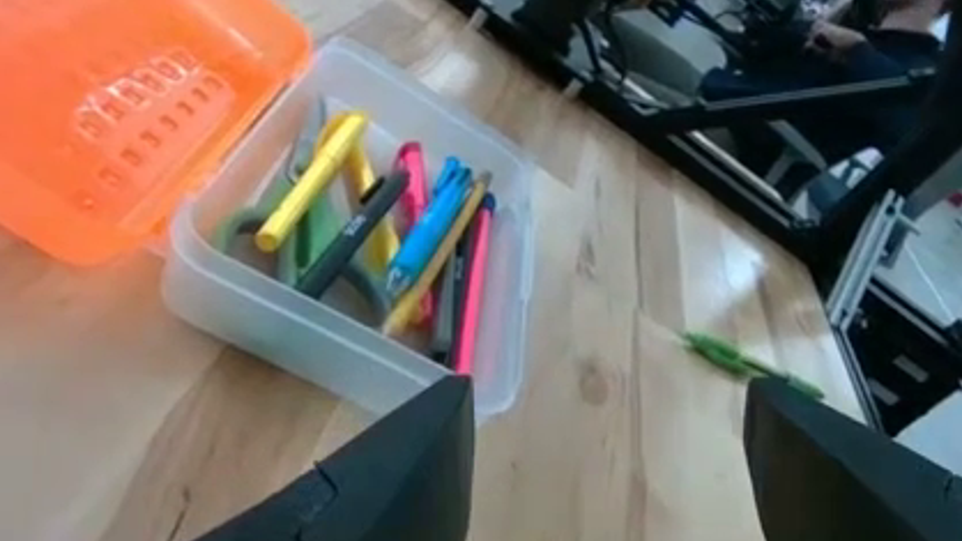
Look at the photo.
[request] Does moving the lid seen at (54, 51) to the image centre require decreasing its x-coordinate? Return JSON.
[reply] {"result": "no"}
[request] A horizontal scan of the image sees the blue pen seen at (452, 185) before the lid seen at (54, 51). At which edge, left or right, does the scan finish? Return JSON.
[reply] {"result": "left"}
